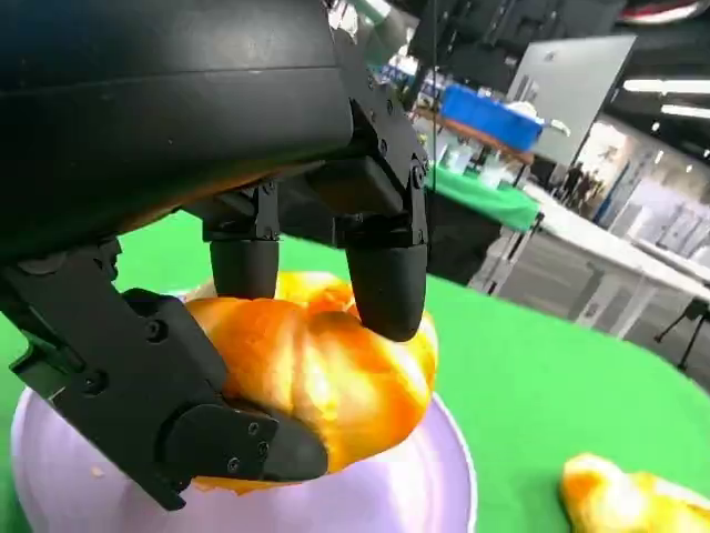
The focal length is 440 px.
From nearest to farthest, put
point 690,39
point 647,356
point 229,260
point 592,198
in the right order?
point 229,260, point 647,356, point 690,39, point 592,198

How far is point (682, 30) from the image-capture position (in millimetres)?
4805

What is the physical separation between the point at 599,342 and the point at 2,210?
0.62m

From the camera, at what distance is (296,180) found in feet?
2.83

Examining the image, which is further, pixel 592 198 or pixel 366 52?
pixel 592 198

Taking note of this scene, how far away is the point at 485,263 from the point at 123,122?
1022mm

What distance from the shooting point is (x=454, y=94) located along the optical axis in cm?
102.1

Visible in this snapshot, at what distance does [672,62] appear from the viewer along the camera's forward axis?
505.8cm

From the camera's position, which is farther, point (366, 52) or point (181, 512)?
point (366, 52)

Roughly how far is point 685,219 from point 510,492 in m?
6.70

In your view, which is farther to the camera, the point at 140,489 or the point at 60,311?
the point at 140,489

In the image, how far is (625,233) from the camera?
5796 millimetres

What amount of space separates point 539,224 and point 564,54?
2.265 feet

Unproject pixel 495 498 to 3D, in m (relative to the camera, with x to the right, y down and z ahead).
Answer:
(0.073, 0.125, 0.236)

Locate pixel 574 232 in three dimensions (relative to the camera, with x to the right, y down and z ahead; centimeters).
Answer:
(57.8, -9.7, 118.0)

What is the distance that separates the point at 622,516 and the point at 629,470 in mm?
122

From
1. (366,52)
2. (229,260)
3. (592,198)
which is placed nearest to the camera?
(229,260)

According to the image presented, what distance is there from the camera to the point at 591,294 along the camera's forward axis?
46.80 inches

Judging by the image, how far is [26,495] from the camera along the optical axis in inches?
4.99

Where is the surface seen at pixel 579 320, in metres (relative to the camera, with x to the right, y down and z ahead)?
(0.614, 0.147, 1.222)

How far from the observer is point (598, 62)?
1.20 meters

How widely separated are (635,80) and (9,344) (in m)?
6.83

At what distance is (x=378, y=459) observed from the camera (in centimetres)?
22.1
